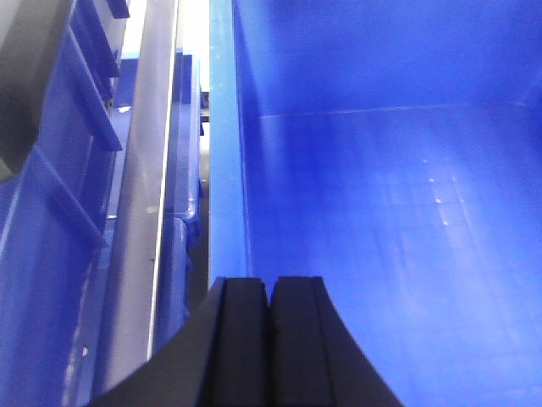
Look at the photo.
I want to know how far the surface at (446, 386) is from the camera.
28.5 cm
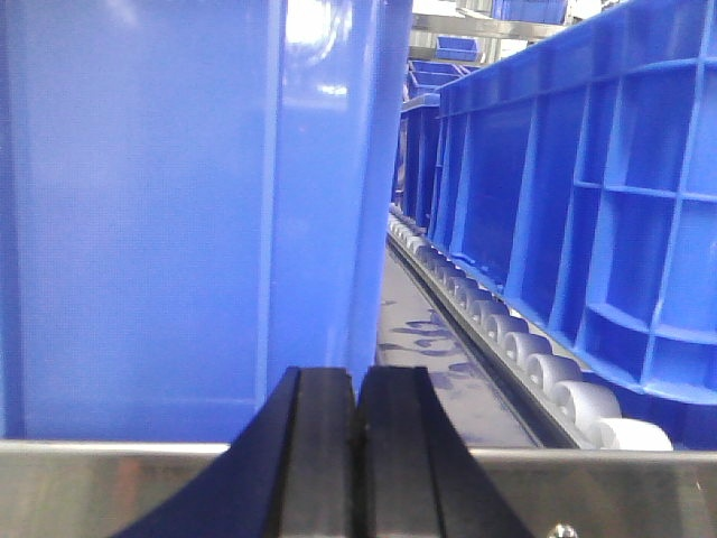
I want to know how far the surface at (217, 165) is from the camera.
18.3 cm
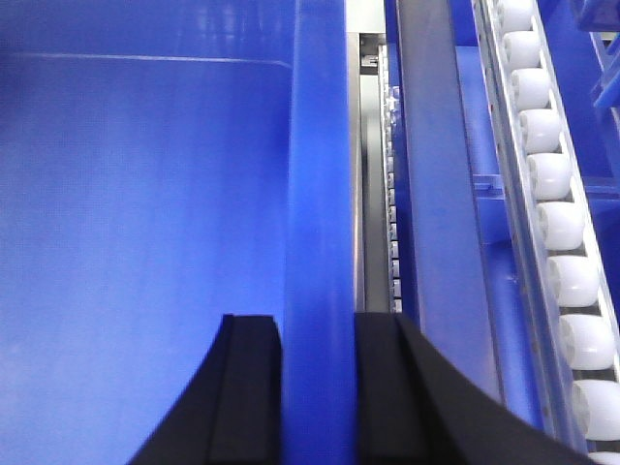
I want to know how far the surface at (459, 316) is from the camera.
24.2 cm
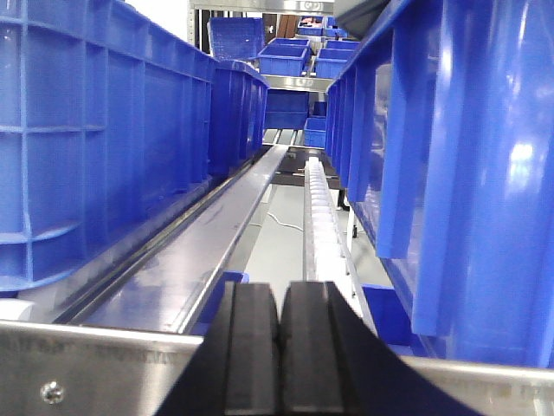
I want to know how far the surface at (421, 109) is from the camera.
23.1 cm
